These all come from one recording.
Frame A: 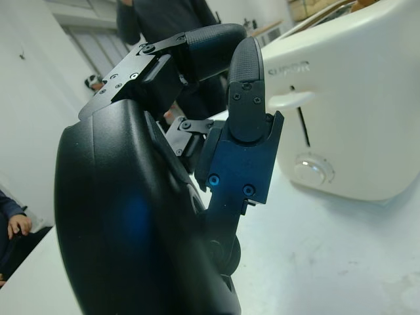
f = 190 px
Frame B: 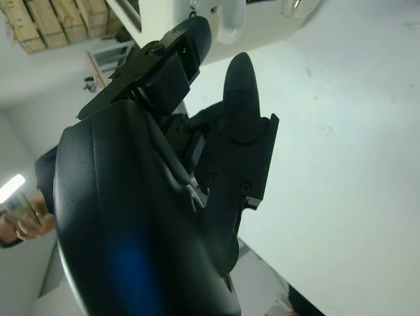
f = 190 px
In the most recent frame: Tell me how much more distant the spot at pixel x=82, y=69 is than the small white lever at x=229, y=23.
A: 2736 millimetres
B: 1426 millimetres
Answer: A
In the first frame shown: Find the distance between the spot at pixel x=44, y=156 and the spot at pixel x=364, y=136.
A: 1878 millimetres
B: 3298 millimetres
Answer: A
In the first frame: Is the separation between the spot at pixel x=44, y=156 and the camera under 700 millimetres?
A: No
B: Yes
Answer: A
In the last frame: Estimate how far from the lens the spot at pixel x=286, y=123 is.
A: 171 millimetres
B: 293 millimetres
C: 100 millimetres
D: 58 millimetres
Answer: B
